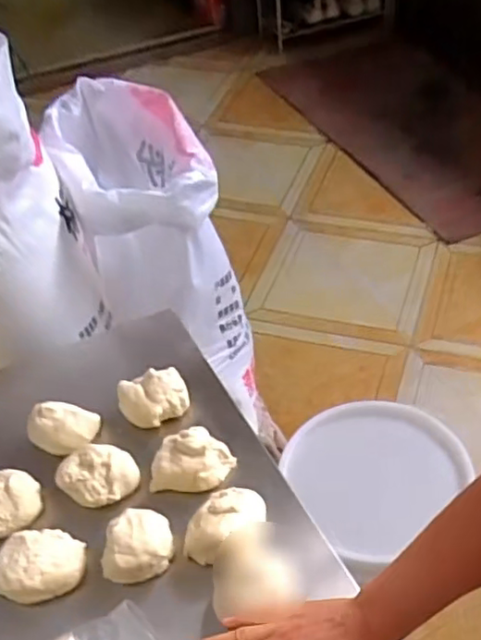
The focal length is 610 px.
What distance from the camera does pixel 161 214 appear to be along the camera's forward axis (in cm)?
84.2

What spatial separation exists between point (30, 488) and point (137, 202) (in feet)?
1.25

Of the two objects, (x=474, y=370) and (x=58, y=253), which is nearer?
(x=58, y=253)

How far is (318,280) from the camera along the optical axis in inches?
79.10

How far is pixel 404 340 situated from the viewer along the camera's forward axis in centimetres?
182.4

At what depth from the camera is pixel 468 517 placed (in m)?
0.41

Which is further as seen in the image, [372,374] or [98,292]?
[372,374]

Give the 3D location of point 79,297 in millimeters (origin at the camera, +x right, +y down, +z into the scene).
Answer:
(-220, -16, 927)

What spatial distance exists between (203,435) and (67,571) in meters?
0.19

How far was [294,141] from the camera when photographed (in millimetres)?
2678

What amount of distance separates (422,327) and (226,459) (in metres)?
1.33

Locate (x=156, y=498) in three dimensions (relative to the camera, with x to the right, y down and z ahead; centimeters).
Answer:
(-9.1, 19.5, 64.4)

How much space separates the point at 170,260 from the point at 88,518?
39.8 centimetres

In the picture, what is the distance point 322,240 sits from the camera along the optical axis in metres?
2.19

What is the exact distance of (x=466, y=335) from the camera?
181.1 centimetres

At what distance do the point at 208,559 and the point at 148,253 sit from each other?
1.563ft

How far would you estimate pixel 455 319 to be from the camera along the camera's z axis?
1.86 m

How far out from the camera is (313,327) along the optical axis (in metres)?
1.89

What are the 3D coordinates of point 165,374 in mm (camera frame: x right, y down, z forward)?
(-83, 69, 717)

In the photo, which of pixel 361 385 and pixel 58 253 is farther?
pixel 361 385

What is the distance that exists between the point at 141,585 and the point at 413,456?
63.4 centimetres
